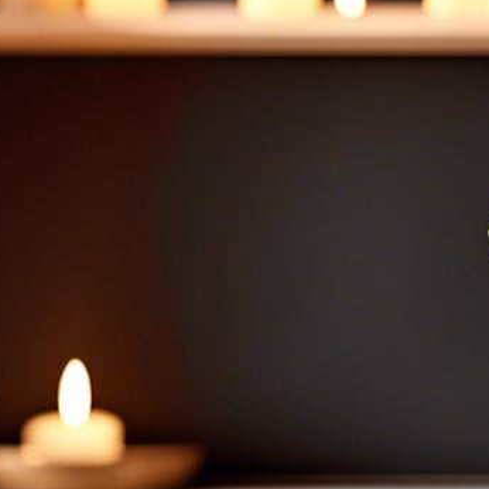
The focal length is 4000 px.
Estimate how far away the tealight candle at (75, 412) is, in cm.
345.7
